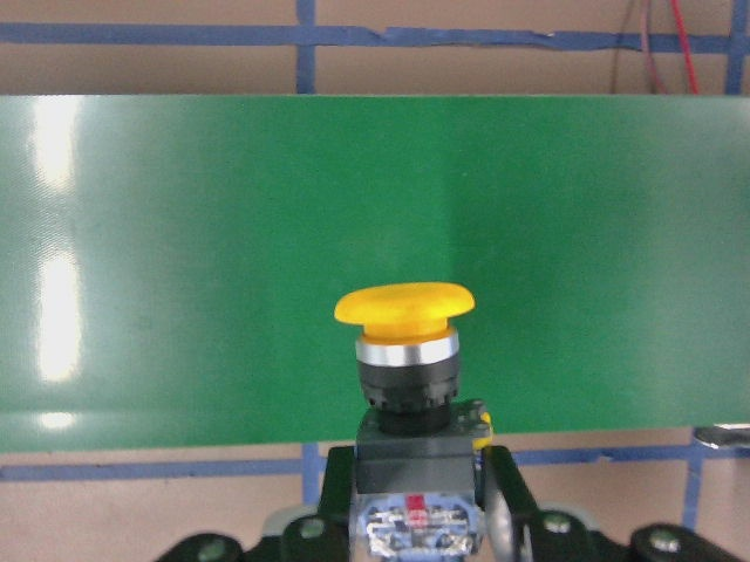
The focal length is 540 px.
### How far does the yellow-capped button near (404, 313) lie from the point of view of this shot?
149 millimeters

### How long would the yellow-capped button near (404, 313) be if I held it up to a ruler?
39 millimeters

